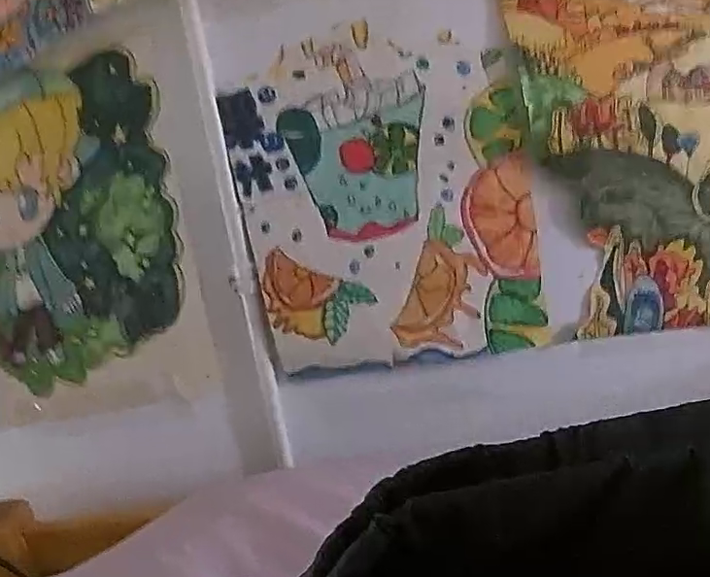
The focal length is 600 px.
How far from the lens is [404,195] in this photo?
19.97 inches

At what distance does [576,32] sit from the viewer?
1.605 ft

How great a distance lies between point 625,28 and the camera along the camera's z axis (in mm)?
489

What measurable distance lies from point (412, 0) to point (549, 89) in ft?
0.456

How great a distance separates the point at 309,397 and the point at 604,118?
1.249 ft

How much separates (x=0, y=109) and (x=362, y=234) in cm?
35.2

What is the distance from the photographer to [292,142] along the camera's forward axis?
0.495 meters

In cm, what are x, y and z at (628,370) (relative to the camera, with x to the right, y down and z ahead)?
(27.7, 6.8, 55.4)

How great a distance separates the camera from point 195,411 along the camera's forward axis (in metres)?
0.530

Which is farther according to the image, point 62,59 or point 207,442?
point 207,442

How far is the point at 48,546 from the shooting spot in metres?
0.487

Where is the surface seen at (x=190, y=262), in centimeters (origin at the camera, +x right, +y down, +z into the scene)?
(-14.0, -2.5, 50.4)

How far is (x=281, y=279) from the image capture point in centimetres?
50.5

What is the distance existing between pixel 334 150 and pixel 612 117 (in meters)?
0.257

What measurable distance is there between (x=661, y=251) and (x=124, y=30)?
0.526 m

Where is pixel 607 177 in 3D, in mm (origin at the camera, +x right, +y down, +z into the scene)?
(232, -113, 515)

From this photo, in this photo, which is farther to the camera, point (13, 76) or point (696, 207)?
point (696, 207)

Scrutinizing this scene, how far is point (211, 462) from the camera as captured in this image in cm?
53.9

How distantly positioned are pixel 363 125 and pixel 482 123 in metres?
0.102

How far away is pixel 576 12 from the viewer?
486 millimetres
